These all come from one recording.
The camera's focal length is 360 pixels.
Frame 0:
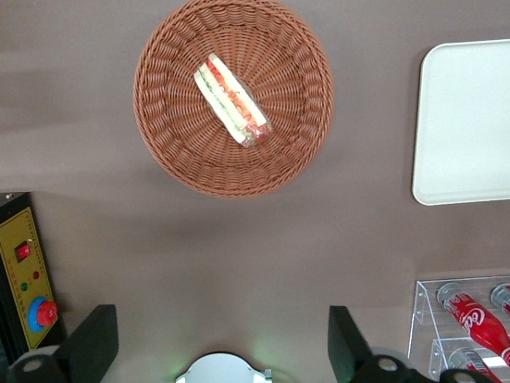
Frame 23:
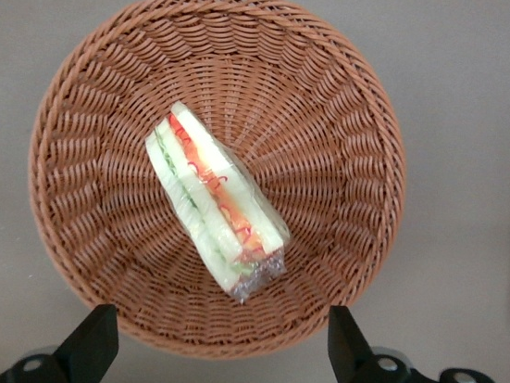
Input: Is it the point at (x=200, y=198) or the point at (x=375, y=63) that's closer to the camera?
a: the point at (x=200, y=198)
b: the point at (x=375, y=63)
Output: a
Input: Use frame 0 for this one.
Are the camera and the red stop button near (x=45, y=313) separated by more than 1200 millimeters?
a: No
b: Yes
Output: a
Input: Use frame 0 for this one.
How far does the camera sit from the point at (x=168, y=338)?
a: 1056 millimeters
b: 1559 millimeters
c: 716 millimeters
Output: c
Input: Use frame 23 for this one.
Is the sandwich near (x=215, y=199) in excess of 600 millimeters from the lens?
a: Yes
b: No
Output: b
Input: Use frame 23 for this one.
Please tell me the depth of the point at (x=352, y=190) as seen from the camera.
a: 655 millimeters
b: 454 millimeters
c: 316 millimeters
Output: c
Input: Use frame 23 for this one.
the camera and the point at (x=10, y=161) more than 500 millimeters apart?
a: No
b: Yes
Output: a
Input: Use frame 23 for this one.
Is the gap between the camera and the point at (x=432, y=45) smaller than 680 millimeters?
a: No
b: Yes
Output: b
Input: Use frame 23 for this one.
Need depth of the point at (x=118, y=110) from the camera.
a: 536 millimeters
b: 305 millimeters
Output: b
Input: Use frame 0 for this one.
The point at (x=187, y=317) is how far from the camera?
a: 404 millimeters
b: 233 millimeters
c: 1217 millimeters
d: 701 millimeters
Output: d
